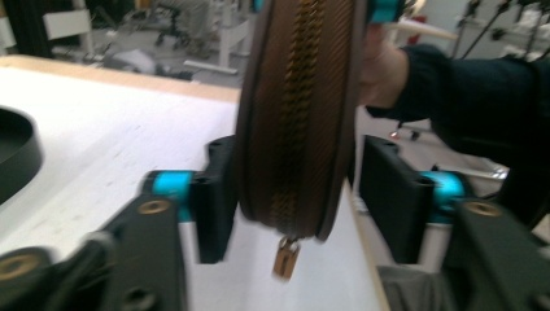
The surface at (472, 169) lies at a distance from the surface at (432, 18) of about 174.7 cm.
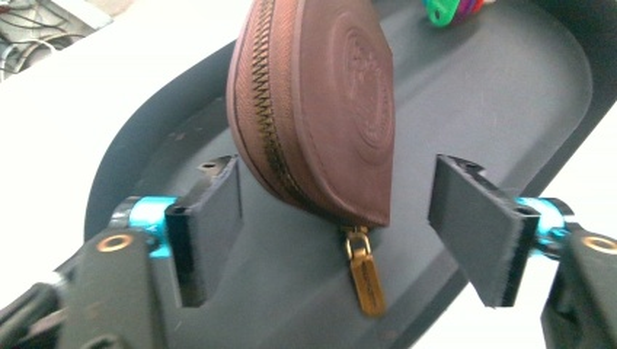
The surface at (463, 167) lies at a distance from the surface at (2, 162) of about 23.1 cm.
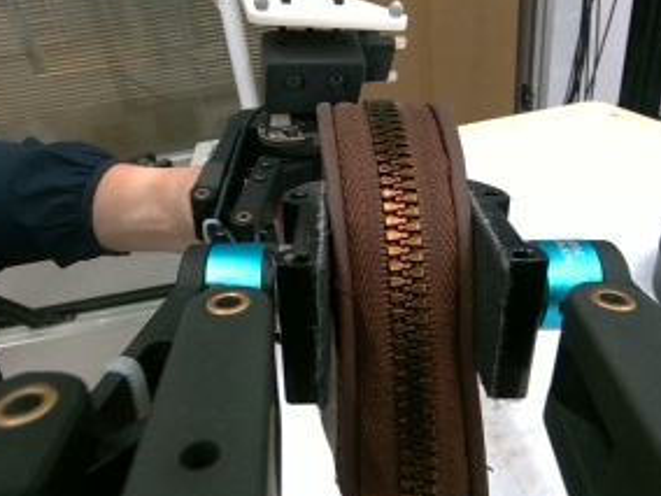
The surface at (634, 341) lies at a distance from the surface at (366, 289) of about 4.8 cm.
